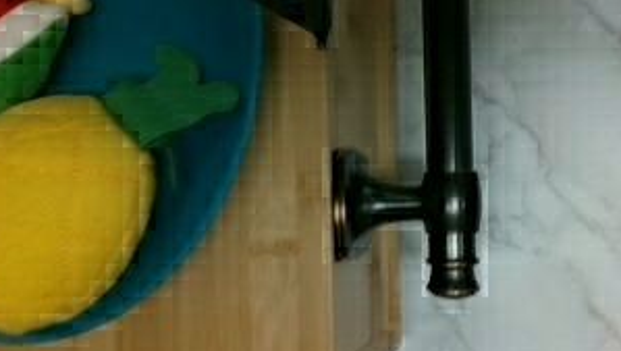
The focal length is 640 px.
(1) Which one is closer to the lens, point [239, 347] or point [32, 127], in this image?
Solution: Point [32, 127] is in front.
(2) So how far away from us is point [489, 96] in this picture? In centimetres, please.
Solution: 36.4 cm or so.
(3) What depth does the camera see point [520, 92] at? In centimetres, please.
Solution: Point [520, 92] sits about 35.8 cm away.
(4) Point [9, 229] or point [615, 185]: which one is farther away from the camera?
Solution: Point [615, 185] is more distant.
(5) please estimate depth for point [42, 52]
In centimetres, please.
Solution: Approximately 27.1 cm.
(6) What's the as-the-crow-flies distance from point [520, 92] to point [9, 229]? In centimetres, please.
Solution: About 26.6 cm apart.
